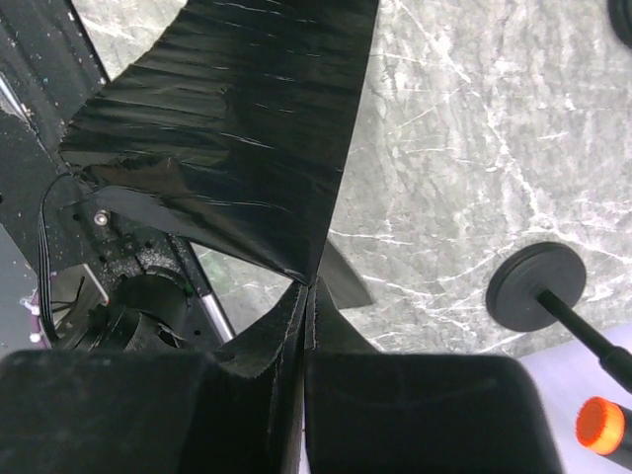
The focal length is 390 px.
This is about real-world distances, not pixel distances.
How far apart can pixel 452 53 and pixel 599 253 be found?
0.935ft

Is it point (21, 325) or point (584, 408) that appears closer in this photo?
point (584, 408)

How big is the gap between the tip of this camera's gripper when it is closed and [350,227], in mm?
213

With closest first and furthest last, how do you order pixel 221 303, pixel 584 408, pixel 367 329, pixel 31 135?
pixel 584 408 < pixel 31 135 < pixel 221 303 < pixel 367 329

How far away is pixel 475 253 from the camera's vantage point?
39.4cm

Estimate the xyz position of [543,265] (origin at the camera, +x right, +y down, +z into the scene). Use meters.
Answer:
(0.228, 0.031, 0.399)

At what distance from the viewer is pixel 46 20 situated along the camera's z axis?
0.254m

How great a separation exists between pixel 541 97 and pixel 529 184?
0.262 feet

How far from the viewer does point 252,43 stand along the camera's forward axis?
271 millimetres

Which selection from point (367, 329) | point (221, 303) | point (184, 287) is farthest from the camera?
point (367, 329)

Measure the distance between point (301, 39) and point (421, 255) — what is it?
0.224 metres

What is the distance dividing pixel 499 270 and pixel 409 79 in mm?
222

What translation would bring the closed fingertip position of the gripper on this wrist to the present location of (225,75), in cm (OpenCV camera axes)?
(-6.3, -13.0, 12.0)

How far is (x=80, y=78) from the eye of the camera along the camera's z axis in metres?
0.271

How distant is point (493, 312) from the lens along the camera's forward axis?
0.423 m

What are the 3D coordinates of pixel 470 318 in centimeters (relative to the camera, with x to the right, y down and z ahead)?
(16.5, 9.4, 43.4)

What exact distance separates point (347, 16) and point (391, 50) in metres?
0.043

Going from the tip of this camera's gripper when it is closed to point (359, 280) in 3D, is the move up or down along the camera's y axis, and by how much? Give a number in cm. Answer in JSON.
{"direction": "down", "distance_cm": 2.7}

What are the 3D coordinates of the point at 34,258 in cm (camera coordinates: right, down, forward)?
(-24.1, 1.9, 32.0)

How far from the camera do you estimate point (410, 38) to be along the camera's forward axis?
294mm

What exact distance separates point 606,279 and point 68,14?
1.854 ft

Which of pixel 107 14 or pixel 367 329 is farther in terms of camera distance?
pixel 367 329

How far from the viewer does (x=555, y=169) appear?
1.201 ft

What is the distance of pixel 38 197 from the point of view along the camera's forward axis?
0.982 feet

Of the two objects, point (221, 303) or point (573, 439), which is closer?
point (221, 303)

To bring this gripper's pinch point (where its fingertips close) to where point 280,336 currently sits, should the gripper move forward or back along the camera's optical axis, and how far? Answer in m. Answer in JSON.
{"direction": "back", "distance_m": 0.063}

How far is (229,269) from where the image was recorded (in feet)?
1.173
